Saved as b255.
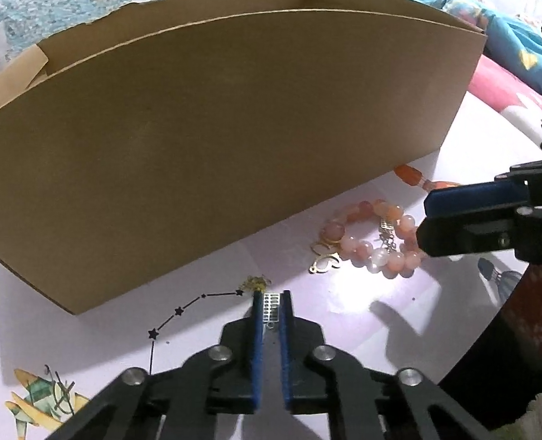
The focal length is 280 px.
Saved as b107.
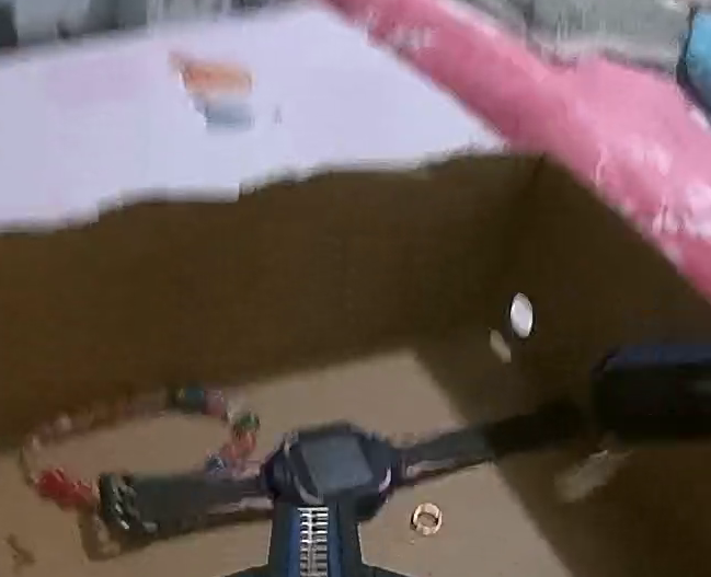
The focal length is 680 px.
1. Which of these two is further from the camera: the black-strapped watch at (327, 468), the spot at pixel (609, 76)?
spot at pixel (609, 76)
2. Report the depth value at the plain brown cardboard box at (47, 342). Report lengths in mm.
244
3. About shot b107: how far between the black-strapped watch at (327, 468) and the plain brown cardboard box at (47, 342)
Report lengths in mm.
126
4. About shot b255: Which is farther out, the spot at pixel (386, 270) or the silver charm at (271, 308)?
spot at pixel (386, 270)
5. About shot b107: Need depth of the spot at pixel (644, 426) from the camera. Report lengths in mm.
133
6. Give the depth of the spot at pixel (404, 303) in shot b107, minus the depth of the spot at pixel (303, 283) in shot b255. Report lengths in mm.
207
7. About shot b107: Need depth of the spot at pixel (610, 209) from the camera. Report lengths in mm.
294
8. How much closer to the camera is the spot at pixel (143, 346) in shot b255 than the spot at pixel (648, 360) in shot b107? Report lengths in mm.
24
